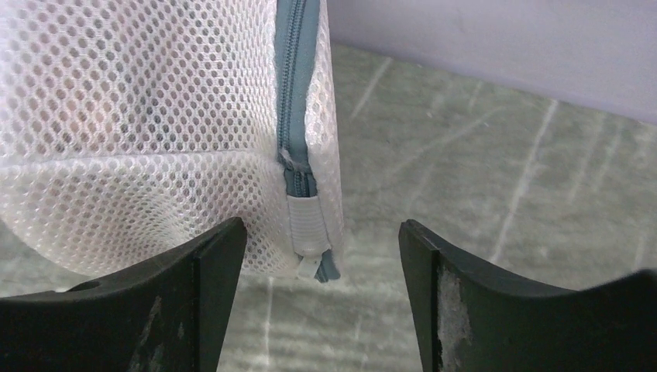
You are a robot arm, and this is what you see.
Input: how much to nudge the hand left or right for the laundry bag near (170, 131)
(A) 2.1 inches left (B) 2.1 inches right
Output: A
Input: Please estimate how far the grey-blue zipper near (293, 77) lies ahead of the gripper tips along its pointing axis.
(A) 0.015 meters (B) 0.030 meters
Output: A
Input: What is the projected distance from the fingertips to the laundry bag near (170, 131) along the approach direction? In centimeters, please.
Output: 0.8 centimeters
